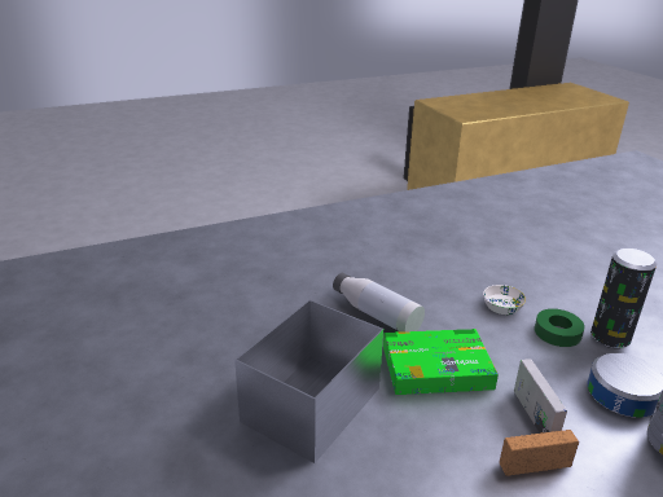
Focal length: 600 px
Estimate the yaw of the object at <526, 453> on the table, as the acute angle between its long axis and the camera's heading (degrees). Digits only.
79
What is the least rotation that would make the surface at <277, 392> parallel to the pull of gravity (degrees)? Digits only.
0
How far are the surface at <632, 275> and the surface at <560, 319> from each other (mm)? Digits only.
131
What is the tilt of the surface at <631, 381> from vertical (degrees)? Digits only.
90
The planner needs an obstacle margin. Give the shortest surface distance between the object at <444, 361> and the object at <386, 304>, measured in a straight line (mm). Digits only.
11
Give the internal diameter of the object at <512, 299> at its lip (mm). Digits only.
60
